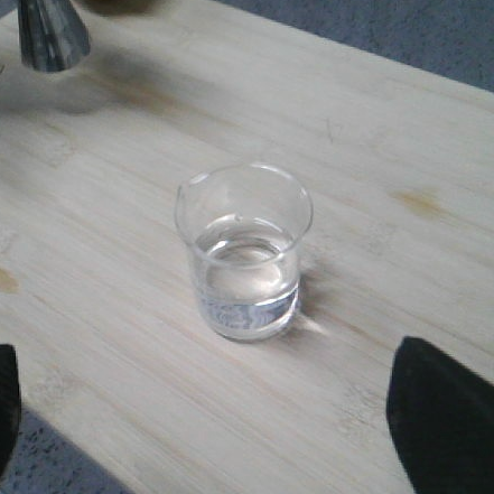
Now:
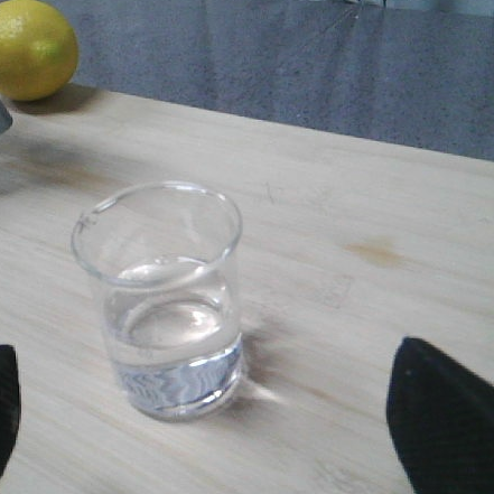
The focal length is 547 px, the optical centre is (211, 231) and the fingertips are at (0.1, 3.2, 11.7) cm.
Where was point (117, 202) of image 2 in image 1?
[207, 176]
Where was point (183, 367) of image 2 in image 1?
[252, 306]
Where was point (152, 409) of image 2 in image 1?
[225, 331]
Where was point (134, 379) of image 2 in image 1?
[213, 308]
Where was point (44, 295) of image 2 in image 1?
[132, 222]
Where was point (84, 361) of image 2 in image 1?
[171, 286]
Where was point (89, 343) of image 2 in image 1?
[173, 271]
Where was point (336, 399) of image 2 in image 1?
[369, 335]
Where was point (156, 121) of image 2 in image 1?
[223, 33]
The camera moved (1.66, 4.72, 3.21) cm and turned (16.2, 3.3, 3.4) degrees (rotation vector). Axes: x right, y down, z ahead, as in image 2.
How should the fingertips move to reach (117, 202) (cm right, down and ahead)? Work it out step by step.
Same point in image 1: (207, 176)
Lens distortion: small
Without the rotation = (207, 176) rotated by (-16.2, -3.3, -3.4) degrees = (176, 333)
Disparity in y = 333 - 202 = 131 px
Pixels from centre = 333 - 231 = 102 px
Depth = (focal length · move down - pixels from centre · move ahead) / disparity = (547 · 4.72 - 102 · 3.21) / 131 = (2581.84 - 327.42) / 131 = 2254.42 / 131 = 17.2 cm
Right of the camera = (x - centre x) · depth / focal length = (117 - 211) · 17.2 / 547 = -3.0 cm
Down from the camera = (y - centre y) · depth / focal length = (202 - 231) · 17.2 / 547 = -0.9 cm
From the fingertips = (right, down, depth) - fingertips = (-3.0, -0.9, 17.2) - (0.1, 3.2, 11.7) = (-3.1, -4.1, 5.5) cm
If I closed now, would that point be between the fingertips? no
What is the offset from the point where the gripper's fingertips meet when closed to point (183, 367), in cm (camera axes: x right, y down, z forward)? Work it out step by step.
Same point in image 1: (252, 306)
Lens distortion: small
Without the rotation = (252, 306) rotated by (-16.2, -3.3, -3.4) degrees = (232, 472)
Disparity in y = 472 - 367 = 105 px
Pixels from centre = 472 - 231 = 241 px
Depth = (focal length · move down - pixels from centre · move ahead) / disparity = (547 · 4.72 - 241 · 3.21) / 105 = (2581.84 - 773.61) / 105 = 1808.23 / 105 = 17.2 cm
Right of the camera = (x - centre x) · depth / focal length = (183 - 211) · 17.2 / 547 = -0.9 cm
Down from the camera = (y - centre y) · depth / focal length = (367 - 231) · 17.2 / 547 = 4.3 cm
From the fingertips = (right, down, depth) - fingertips = (-0.9, 4.3, 17.2) - (0.1, 3.2, 11.7) = (-1.0, 1.1, 5.5) cm
If I closed now, would that point be between the fingertips? no
